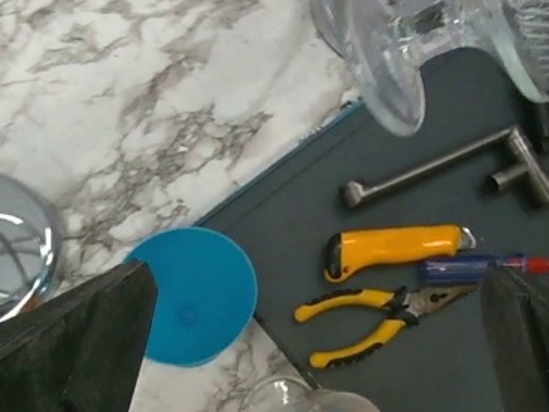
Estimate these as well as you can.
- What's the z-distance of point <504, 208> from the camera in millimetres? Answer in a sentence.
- Point <504, 208> sits 530 mm from the camera.
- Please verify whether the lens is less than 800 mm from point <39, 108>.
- Yes.
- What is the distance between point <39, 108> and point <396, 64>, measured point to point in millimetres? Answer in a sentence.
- The estimated distance from point <396, 64> to point <39, 108> is 448 mm.
